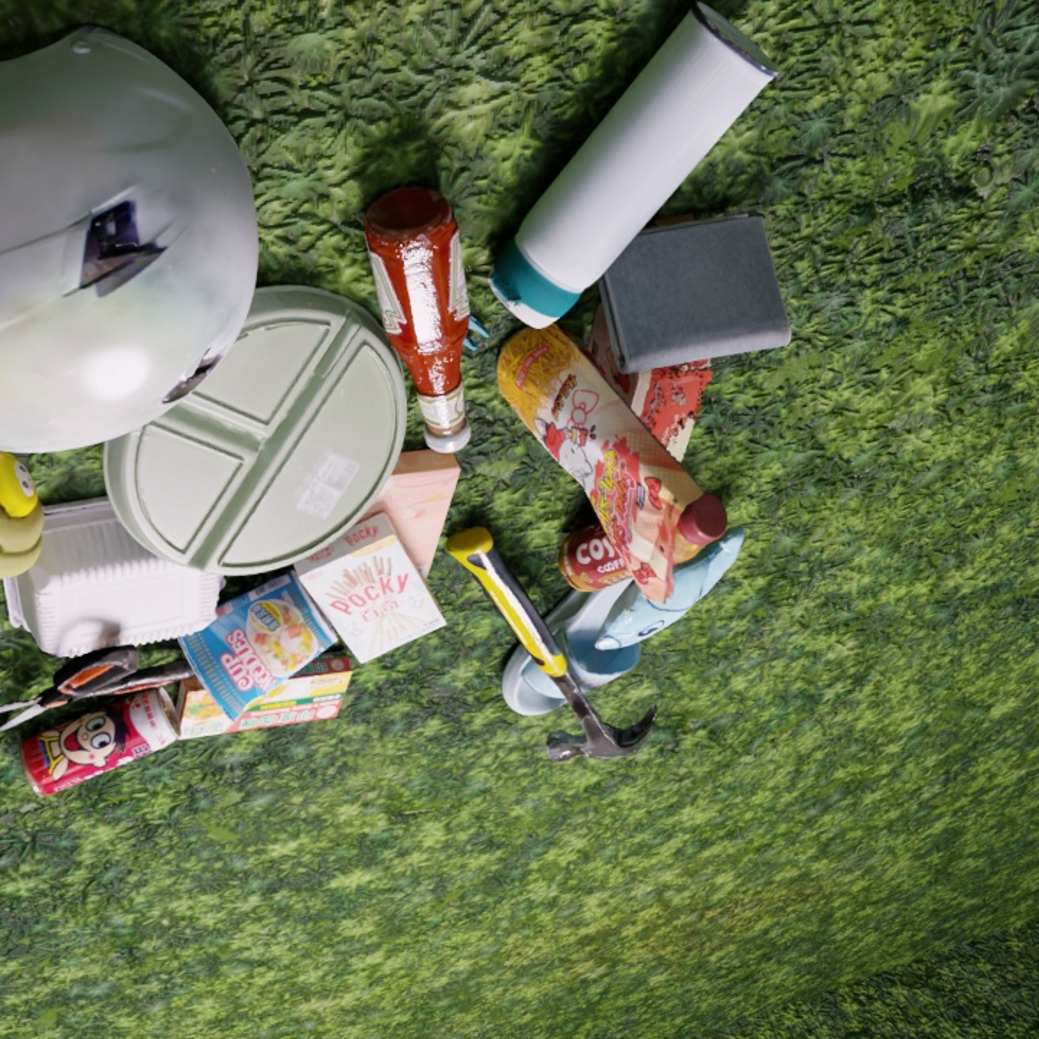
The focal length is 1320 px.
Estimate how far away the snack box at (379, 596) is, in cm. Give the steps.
Edges: (350, 528), (411, 641)
True span: about 10.7 cm
Apparent span = sqrt((411 - 350)^2 + (641 - 528)^2) = 128 px
Depth = focal length * true span / apparent span = 1320 * 10.7 / 128 = 110.3 cm
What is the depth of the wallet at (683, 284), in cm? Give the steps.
Edges: (604, 305), (776, 275)
True span: about 12.4 cm
Apparent span = sqrt((776 - 604)^2 + (305 - 275)^2) = 175 px
Depth = focal length * true span / apparent span = 1320 * 12.4 / 175 = 93.5 cm
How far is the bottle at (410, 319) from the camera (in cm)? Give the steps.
Edges: (403, 187), (448, 452)
True span: about 18.4 cm
Apparent span = sqrt((448 - 403)^2 + (452 - 187)^2) = 269 px
Depth = focal length * true span / apparent span = 1320 * 18.4 / 269 = 90.3 cm
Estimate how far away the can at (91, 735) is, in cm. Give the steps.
Edges: (25, 772), (174, 710)
True span: about 14.2 cm
Apparent span = sqrt((174 - 25)^2 + (772 - 710)^2) = 161 px
Depth = focal length * true span / apparent span = 1320 * 14.2 / 161 = 116.4 cm
